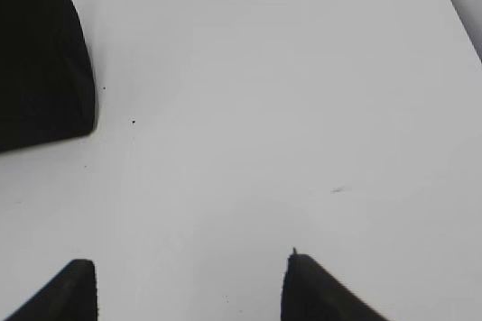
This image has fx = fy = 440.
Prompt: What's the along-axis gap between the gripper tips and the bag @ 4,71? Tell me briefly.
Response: 319 millimetres.

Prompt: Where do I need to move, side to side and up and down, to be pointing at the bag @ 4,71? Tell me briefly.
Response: 161 millimetres to the left and 12 millimetres up, then it's aligned.

